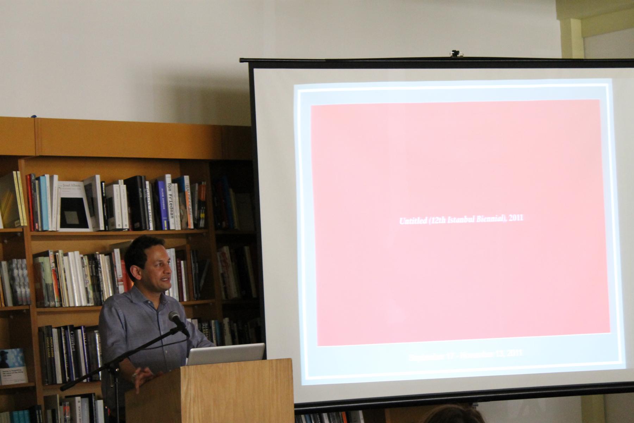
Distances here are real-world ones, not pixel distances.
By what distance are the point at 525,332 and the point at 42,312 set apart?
98.3 inches

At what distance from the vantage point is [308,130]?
269 inches

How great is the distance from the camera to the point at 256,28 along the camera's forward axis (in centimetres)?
865

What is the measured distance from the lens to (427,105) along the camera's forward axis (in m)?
6.98

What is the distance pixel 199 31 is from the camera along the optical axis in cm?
835

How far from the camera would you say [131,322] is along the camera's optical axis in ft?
21.2

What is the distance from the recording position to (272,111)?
6871mm

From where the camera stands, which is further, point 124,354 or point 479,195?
point 479,195

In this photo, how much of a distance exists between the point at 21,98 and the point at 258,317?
6.60 ft

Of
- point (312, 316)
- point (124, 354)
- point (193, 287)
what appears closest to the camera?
point (124, 354)

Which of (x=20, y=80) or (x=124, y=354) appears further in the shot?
(x=20, y=80)

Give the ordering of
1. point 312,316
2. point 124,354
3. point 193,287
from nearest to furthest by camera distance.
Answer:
point 124,354 → point 312,316 → point 193,287

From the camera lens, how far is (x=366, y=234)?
22.4ft

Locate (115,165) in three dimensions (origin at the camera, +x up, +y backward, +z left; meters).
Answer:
(0.26, -7.95, 1.15)

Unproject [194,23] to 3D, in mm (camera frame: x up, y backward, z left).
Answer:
(1128, -8320, 735)

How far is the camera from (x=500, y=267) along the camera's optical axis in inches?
272

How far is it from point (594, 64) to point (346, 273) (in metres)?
1.72

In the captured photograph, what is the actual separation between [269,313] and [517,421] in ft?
11.4

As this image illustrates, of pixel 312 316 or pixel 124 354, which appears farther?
pixel 312 316

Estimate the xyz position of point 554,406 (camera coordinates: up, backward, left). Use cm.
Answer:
(-138, -984, -169)

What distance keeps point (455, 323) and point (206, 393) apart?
8.03 ft

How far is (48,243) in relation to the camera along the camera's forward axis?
293 inches

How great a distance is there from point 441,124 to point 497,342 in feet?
3.68
